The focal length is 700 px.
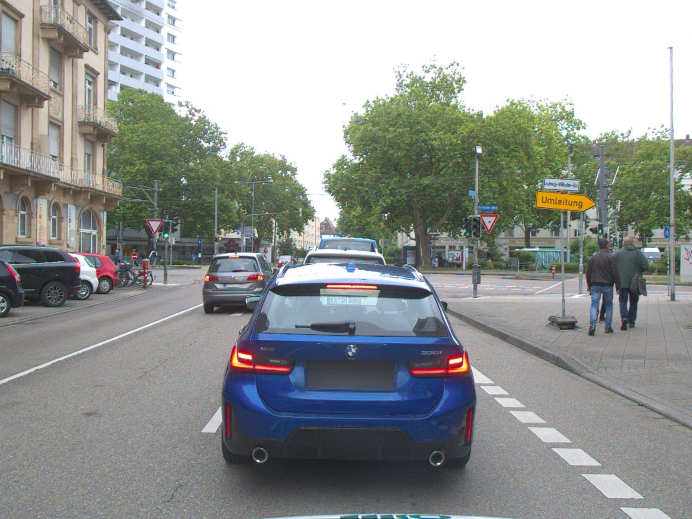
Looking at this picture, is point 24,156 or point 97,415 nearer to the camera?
point 97,415

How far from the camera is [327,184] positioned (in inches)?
2906

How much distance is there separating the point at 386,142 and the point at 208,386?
61.9 meters

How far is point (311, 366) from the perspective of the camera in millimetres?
4353

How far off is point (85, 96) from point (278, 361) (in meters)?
39.6

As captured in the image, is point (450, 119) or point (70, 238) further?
point (450, 119)

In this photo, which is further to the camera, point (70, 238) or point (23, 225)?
point (70, 238)

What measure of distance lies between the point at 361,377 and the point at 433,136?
64.6m

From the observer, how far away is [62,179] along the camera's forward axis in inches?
1449

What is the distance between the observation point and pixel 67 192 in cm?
3686

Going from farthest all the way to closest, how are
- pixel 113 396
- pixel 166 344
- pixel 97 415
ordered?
pixel 166 344
pixel 113 396
pixel 97 415

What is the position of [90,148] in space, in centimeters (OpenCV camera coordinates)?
(-1506, -623, 4143)

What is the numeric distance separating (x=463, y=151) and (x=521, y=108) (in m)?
11.1

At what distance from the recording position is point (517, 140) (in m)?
71.7

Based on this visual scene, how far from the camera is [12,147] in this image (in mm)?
31597

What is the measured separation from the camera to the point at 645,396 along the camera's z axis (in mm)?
7922

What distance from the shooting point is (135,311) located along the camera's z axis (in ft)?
64.5

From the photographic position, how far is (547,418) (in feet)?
22.2

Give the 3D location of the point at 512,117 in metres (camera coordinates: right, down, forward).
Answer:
(18.00, -14.62, 75.20)

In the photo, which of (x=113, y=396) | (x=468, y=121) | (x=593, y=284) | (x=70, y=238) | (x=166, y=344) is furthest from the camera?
(x=468, y=121)

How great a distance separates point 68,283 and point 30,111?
1540cm

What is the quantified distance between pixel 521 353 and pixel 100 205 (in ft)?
118

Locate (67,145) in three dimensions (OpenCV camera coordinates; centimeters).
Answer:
(-1485, -580, 3749)
